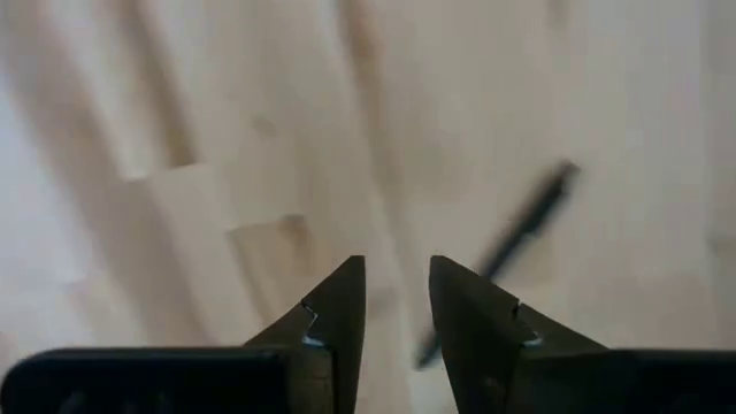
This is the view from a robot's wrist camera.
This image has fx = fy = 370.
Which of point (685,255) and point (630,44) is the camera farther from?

point (685,255)

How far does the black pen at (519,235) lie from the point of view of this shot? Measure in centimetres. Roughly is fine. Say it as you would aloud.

twenty-two centimetres

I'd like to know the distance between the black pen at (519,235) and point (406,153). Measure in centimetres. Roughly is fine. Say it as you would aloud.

eight centimetres

